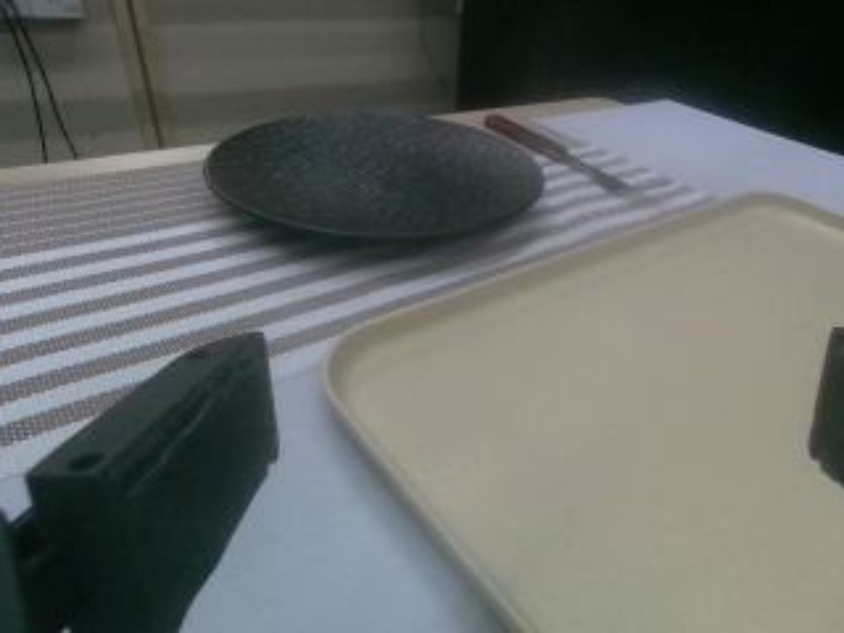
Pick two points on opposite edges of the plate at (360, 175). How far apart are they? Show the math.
Real size: about 20.5 cm
Edge pixels: (207, 174), (542, 174)
Size in the image = 542 - 207 = 335 px
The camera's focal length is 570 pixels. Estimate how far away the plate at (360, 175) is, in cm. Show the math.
Distance = focal length * real size / size in the image = 570 * 20.5 / 335 = 34.9 cm
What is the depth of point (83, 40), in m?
1.175
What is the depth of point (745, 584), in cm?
17.2
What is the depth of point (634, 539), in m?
0.181
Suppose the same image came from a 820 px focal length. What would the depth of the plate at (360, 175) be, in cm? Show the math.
Distance = focal length * real size / size in the image = 820 * 20.5 / 335 = 50.2 cm
